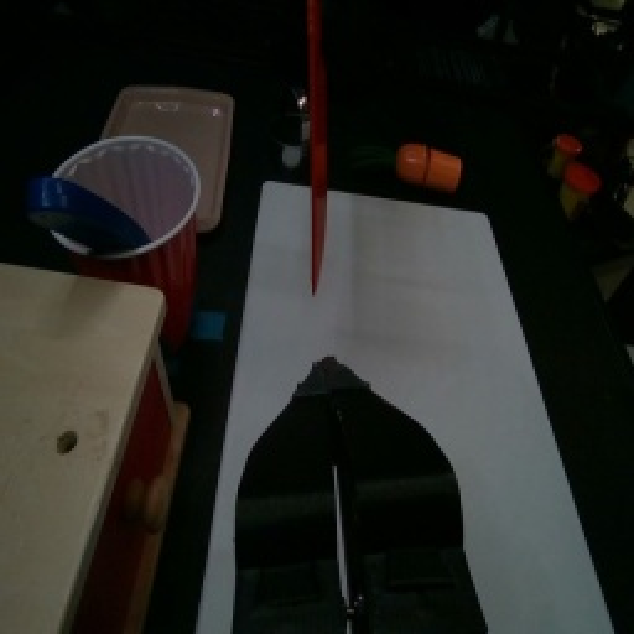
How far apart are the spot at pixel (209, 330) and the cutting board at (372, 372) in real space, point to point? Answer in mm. About 137 millimeters
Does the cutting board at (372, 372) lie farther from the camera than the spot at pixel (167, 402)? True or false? True
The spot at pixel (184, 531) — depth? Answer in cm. About 24.7 centimeters
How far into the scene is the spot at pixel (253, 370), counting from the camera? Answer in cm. About 30.8 centimeters
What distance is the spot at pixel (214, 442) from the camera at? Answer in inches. About 10.9 inches
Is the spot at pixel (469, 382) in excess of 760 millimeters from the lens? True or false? False
